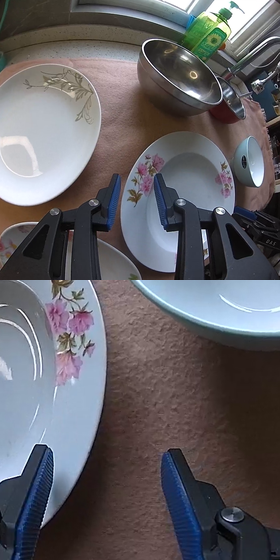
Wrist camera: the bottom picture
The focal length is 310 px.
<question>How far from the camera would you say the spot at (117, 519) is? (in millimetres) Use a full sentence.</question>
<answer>The range from the camera to the spot at (117, 519) is 145 mm.</answer>
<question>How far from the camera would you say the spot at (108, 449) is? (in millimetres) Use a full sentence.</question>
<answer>The range from the camera to the spot at (108, 449) is 150 mm.</answer>
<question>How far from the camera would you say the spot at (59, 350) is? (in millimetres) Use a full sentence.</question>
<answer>The range from the camera to the spot at (59, 350) is 143 mm.</answer>
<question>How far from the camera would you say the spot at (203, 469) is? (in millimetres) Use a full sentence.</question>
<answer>The range from the camera to the spot at (203, 469) is 134 mm.</answer>
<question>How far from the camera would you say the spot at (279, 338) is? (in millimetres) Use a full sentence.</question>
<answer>The range from the camera to the spot at (279, 338) is 75 mm.</answer>
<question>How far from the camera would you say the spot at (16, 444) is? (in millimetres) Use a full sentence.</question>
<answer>The range from the camera to the spot at (16, 444) is 160 mm.</answer>
